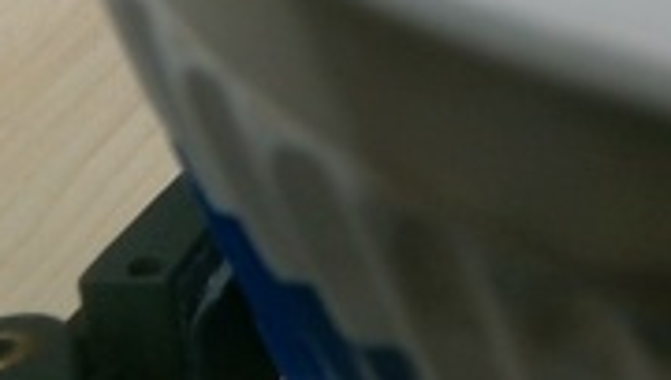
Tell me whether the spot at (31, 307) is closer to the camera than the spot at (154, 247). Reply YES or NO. NO
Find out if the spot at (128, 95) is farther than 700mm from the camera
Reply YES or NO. NO
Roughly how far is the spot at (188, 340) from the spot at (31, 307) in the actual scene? 220mm
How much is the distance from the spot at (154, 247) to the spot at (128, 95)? 236mm
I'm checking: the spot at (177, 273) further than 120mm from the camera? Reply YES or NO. NO
